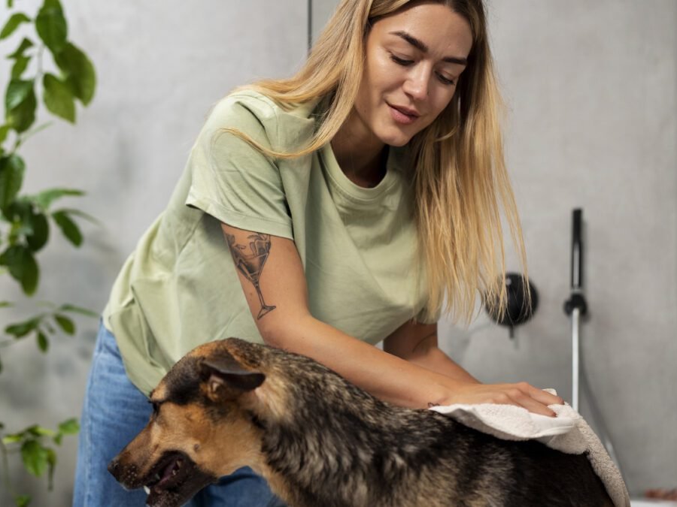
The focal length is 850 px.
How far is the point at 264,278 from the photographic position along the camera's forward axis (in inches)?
52.3

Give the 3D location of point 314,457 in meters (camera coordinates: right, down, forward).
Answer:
(-0.03, 0.27, 1.12)

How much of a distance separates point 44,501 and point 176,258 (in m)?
2.10

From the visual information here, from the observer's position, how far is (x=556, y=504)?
1.16 m

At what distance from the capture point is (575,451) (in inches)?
48.1

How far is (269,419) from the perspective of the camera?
111 cm

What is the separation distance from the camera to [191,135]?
125 inches

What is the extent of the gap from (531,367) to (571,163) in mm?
732

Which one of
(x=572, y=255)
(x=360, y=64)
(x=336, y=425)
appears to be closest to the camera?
(x=336, y=425)

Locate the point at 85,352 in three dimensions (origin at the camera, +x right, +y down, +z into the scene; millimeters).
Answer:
(-987, 387, 3282)

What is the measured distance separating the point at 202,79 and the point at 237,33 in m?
0.21

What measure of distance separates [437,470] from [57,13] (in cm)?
229

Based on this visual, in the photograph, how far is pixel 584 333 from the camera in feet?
9.78

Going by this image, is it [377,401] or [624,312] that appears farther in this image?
[624,312]

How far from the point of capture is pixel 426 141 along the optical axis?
1.65m

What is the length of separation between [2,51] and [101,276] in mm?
935

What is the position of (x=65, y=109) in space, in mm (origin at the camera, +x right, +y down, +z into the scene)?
(-921, -486, 2832)

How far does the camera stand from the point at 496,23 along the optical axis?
2.99 meters

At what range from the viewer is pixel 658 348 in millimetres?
2969

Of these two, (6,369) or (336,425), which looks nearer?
(336,425)

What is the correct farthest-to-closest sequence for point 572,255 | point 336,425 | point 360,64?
point 572,255 > point 360,64 > point 336,425

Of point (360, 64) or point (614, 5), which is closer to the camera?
point (360, 64)

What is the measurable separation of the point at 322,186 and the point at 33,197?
1.78 meters
